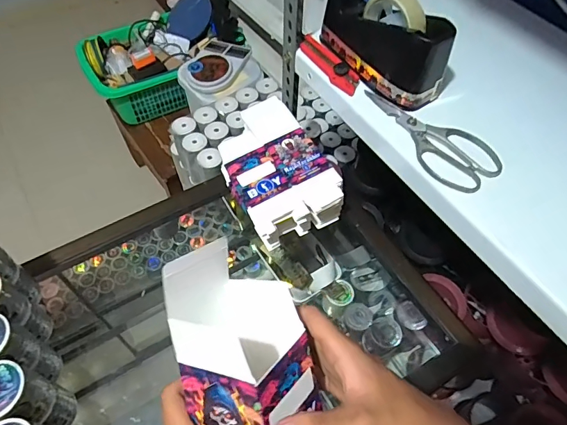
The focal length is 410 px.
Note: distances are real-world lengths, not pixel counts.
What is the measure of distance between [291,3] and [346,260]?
47.1cm

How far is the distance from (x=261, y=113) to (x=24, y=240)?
2204 millimetres

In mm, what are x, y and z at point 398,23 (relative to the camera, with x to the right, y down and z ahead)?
(146, -241, 536)

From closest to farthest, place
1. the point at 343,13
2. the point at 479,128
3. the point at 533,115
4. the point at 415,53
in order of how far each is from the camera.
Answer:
the point at 415,53, the point at 343,13, the point at 533,115, the point at 479,128

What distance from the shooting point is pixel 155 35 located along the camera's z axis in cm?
147.2

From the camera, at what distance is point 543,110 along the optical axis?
2.189 ft

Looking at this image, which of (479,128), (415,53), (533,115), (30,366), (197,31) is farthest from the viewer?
(197,31)

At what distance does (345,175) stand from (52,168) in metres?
2.119

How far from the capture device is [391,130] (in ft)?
1.810

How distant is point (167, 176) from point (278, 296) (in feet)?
3.720

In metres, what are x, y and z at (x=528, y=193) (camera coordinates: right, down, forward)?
(0.454, -0.035, 0.785)

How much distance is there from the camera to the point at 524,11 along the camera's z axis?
708 millimetres

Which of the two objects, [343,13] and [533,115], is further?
[533,115]

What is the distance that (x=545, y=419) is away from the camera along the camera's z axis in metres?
0.652

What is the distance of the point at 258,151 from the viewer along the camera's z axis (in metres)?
0.640

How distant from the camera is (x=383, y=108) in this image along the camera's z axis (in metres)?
0.571

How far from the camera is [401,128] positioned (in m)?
0.548

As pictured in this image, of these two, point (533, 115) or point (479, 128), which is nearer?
point (533, 115)

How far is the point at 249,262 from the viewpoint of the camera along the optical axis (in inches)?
46.08

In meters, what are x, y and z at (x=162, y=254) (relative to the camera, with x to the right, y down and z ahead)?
(-0.356, 0.124, 1.198)

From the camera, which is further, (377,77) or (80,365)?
(80,365)

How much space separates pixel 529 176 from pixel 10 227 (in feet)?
8.144

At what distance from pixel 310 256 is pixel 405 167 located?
36.6cm
